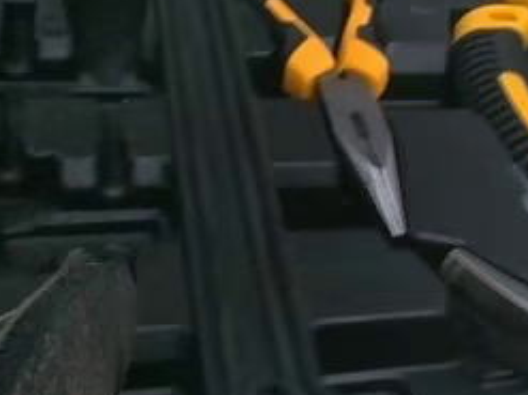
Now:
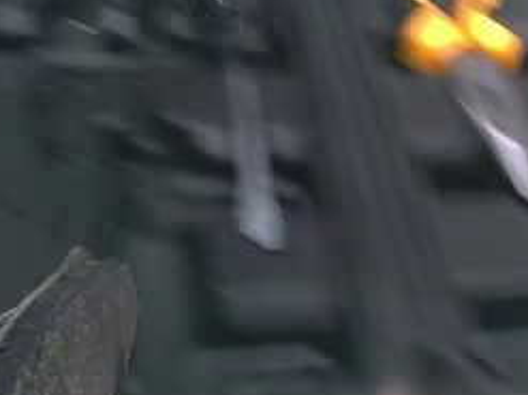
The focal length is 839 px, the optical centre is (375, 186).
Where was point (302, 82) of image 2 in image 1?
[171, 109]
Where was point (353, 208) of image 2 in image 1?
[212, 240]
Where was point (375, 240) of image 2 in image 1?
[231, 273]
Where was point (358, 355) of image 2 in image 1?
[212, 393]
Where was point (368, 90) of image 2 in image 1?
[238, 118]
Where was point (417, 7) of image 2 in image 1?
[292, 29]
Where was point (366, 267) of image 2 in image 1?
[220, 302]
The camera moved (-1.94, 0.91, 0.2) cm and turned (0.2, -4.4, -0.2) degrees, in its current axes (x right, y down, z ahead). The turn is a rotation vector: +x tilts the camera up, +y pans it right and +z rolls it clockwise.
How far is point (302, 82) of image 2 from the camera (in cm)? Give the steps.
Match in image 1: (171, 109)
Lens distortion: small
Without the rotation = (171, 109) rotated by (-0.2, 4.4, 0.2) degrees = (238, 113)
Disparity in x = 238 - 302 = -64 px
Pixels from centre = 238 - 375 = -137 px
Depth = (focal length * move right - pixels from centre * move ahead) / disparity = (839 * (-1.94) - (-137) * 0.2) / (-64) = (-1627.66 - (-27.4)) / (-64) = -1600.26 / (-64) = 25.0 cm
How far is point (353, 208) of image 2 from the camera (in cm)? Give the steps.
Match in image 1: (212, 240)
Lens distortion: small
Without the rotation = (212, 240) rotated by (-0.2, 4.4, 0.2) degrees = (278, 242)
Disparity in x = 278 - 353 = -75 px
Pixels from centre = 278 - 375 = -97 px
Depth = (focal length * move right - pixels from centre * move ahead) / disparity = (839 * (-1.94) - (-97) * 0.2) / (-75) = (-1627.66 - (-19.4)) / (-75) = -1608.26 / (-75) = 21.4 cm
